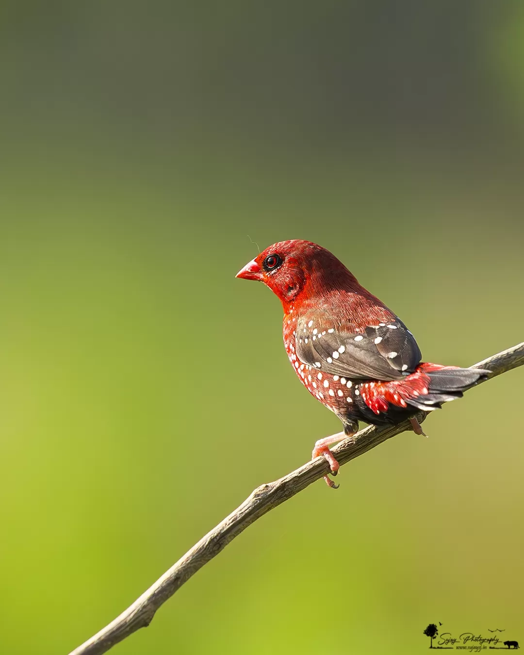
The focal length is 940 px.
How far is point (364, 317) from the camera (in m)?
0.283
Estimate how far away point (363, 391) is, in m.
0.275
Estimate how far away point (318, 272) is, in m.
0.289
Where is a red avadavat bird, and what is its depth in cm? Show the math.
Pixel: (350, 344)
Edges: (264, 252), (421, 432)
Apparent size = √((421 - 264)² + (432 - 252)²) = 239 px
Real size ≈ 7.2 cm
Distance from the camera = focal length × real size / apparent size = 940 × 7.2 / 239 = 28.3 cm
